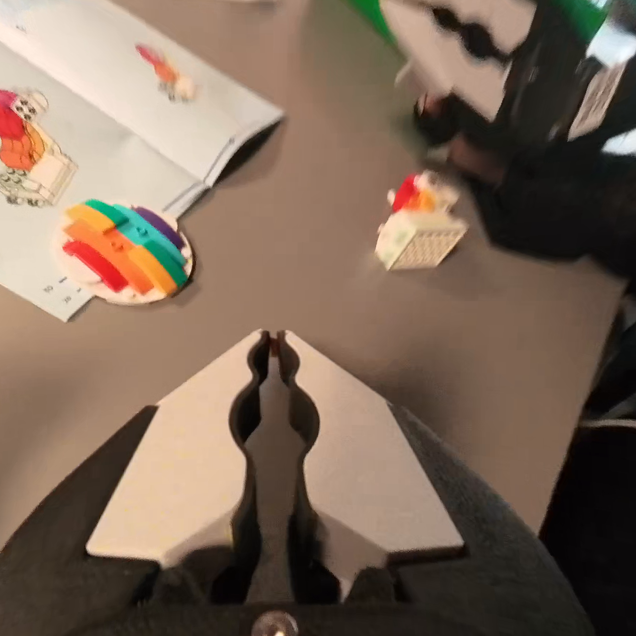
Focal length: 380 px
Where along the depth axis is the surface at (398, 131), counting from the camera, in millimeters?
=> Looks like 400 mm.
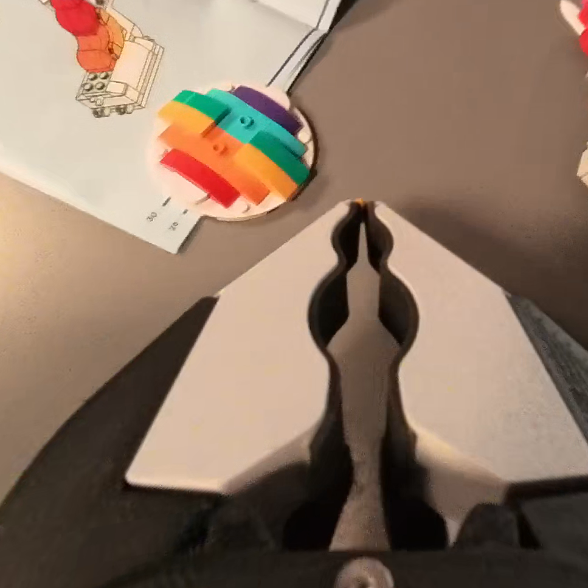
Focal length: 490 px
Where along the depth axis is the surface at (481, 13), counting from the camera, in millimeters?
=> Looks like 225 mm.
